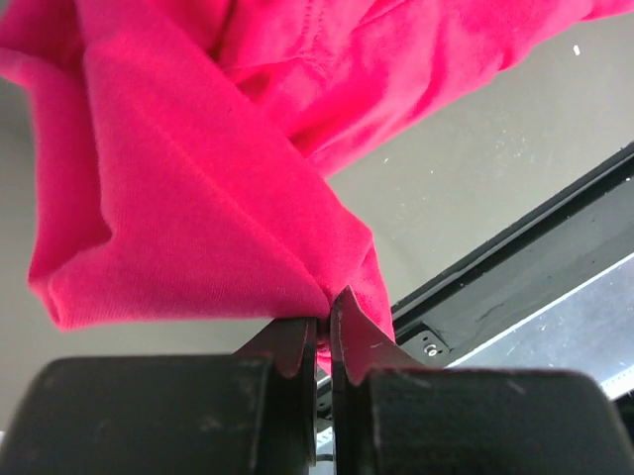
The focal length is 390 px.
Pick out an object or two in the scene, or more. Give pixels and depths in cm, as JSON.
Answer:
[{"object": "crimson-magenta t-shirt", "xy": [199, 198], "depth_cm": 12.9}]

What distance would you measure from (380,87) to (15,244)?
237 millimetres

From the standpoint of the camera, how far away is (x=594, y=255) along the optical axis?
402 mm

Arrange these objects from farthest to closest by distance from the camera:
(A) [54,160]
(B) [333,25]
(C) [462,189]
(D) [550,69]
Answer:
(C) [462,189] > (D) [550,69] > (B) [333,25] > (A) [54,160]

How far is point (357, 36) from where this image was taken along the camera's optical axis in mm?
192

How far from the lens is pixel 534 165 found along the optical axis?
1.015 ft

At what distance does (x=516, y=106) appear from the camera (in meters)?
0.27

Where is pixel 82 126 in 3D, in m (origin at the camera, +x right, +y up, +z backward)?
(-0.099, 0.046, -0.158)

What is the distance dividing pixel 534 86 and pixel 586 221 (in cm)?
17.6

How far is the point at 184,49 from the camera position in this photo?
0.488ft

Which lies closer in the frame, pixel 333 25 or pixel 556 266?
pixel 333 25

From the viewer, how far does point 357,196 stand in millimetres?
281

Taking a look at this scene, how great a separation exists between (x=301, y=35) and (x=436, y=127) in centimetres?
12.2

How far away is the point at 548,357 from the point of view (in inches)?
20.76

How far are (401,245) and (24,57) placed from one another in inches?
10.50

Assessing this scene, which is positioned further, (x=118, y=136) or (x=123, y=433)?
(x=118, y=136)

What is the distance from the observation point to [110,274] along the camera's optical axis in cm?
11.3

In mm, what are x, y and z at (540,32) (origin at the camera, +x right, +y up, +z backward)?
(121, 115, -212)
